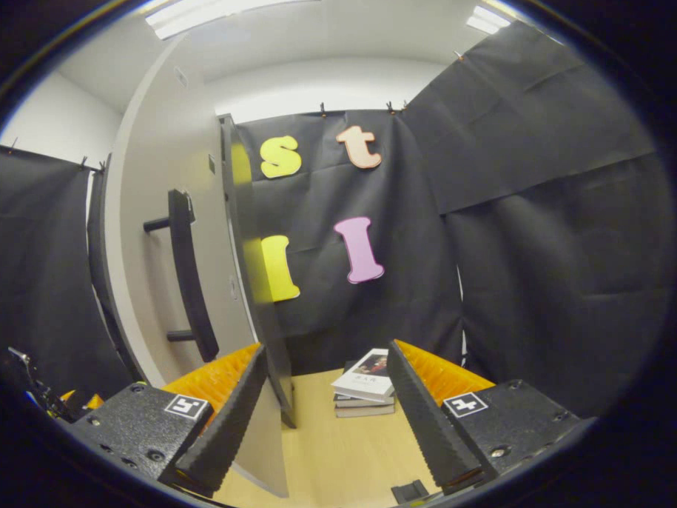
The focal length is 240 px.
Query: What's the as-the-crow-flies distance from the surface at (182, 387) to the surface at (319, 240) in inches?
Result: About 35.1 in.
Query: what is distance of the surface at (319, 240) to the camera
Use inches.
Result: About 37.7 in.
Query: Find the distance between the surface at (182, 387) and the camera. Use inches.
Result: About 3.1 in.
